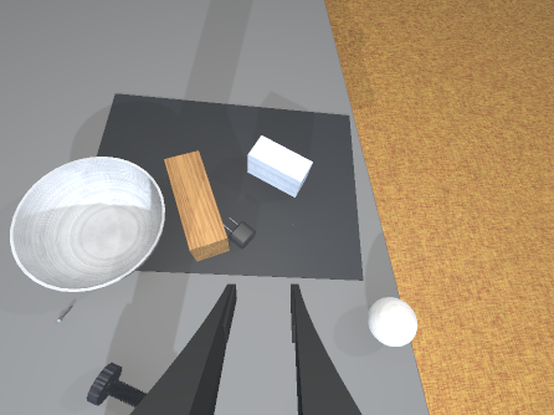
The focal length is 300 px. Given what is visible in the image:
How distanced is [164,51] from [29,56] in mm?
214

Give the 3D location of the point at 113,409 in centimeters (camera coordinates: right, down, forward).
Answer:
(-17.8, 22.0, 32.7)

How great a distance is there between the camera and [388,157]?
4.044ft

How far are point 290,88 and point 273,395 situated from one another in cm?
46.3

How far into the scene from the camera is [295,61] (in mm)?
550

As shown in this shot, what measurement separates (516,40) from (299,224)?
1963 millimetres

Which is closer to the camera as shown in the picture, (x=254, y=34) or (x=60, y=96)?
(x=60, y=96)

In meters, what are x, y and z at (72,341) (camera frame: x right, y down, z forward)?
(-0.236, 0.155, 0.347)

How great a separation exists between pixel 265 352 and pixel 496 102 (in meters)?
1.64

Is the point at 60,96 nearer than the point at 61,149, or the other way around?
the point at 61,149

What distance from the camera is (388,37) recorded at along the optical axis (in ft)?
4.95

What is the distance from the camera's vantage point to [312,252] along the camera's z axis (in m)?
0.41

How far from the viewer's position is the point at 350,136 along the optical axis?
49.7 cm

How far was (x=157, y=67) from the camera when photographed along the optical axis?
0.51 metres

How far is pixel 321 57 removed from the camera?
1.839ft

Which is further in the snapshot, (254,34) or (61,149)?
(254,34)

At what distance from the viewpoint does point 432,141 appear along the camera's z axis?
4.231 ft

